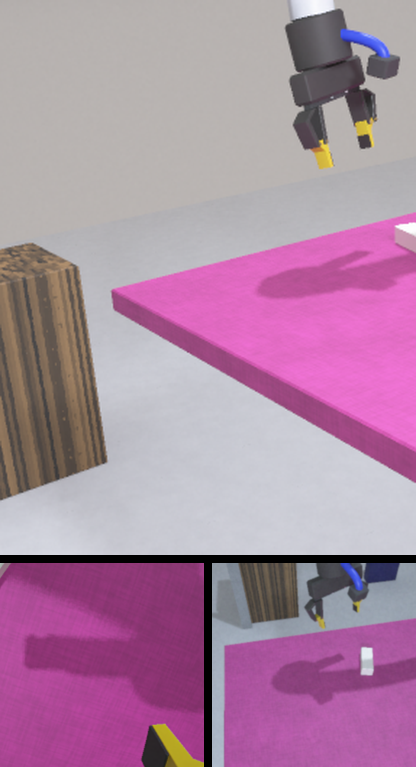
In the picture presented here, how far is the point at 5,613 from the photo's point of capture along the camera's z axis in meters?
0.215

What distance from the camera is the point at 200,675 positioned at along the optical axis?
0.833 feet

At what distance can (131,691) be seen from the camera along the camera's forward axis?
246mm

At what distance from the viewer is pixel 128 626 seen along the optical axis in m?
0.233

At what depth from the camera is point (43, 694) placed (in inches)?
9.23

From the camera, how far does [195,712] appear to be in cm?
26.2

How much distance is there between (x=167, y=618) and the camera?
0.778ft

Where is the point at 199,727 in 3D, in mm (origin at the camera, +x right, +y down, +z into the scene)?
(93, 57, 267)

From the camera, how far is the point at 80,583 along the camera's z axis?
0.719 ft

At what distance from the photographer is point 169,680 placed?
250mm
